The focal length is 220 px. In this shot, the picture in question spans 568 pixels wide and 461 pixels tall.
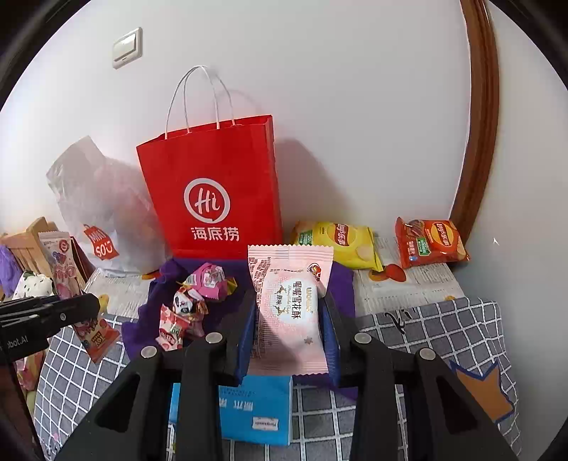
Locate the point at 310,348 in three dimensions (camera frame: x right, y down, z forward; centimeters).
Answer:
(1.1, 5.1, 9.5)

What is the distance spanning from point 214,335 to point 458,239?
21.11 inches

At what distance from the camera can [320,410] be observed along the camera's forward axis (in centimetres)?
21.1

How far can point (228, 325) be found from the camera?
0.09 metres

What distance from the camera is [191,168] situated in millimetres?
299

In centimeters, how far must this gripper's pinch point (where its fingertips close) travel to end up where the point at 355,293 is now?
27.0

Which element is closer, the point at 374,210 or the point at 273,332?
the point at 273,332

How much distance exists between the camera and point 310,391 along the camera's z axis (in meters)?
0.23

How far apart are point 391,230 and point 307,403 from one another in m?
0.43

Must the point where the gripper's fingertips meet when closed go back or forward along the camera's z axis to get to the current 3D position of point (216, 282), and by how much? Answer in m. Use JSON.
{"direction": "forward", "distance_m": 0.172}

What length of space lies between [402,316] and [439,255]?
0.19 meters

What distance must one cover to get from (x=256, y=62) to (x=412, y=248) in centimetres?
47.7

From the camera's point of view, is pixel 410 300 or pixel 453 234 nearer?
pixel 410 300

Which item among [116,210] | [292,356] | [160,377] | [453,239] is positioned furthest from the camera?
[453,239]

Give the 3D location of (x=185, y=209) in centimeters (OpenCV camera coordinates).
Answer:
(-17.9, -5.5, 34.7)

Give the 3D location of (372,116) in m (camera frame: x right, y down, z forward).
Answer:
(0.164, -0.245, 0.354)

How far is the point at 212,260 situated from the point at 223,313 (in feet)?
0.36

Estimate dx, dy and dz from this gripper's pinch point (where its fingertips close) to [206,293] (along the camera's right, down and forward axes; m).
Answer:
(-0.122, 0.039, 0.171)

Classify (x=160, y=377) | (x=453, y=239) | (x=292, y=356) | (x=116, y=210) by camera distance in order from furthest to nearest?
(x=453, y=239) > (x=116, y=210) > (x=292, y=356) > (x=160, y=377)

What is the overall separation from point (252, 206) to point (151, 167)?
0.19 meters

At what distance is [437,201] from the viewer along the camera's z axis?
453 mm

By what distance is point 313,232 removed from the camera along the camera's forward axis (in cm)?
43.2

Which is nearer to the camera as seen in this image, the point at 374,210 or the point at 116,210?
the point at 116,210

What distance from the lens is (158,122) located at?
13.73 inches

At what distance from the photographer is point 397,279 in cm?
38.7

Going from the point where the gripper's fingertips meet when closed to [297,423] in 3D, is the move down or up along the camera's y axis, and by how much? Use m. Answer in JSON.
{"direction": "down", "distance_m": 0.186}

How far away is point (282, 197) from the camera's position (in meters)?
0.46
